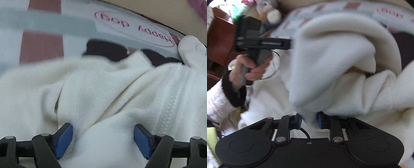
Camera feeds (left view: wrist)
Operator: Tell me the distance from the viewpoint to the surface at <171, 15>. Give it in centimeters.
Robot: 44.3 centimeters
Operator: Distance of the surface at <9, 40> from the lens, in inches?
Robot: 8.9 inches
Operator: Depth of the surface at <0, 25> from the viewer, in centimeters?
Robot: 23.4 centimeters
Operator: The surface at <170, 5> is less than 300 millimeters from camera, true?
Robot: no
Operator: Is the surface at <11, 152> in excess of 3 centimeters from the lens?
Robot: yes
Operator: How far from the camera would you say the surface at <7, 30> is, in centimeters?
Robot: 23.5 centimeters
